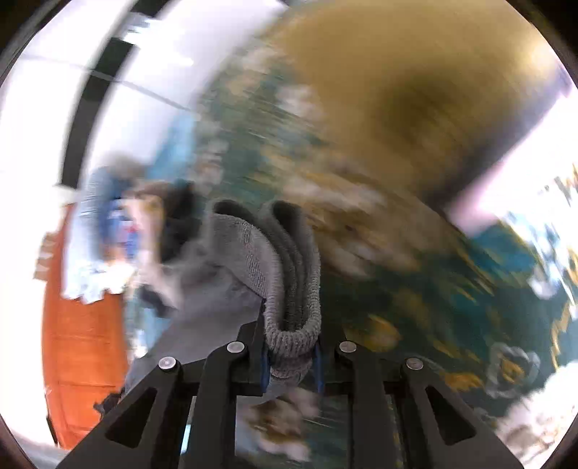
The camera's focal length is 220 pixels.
I'm trying to tell which is farther from the camera, the point at (418, 234) or the point at (132, 166). Answer: That would be the point at (132, 166).
I'm trying to tell which is farther from the camera, the point at (252, 75) or the point at (338, 412). Answer: That would be the point at (252, 75).
I'm trying to tell which is farther from the camera, the point at (352, 249) or the point at (296, 126). Answer: That would be the point at (296, 126).
Report the depth value at the point at (344, 242). Answer: Roughly 9 in.
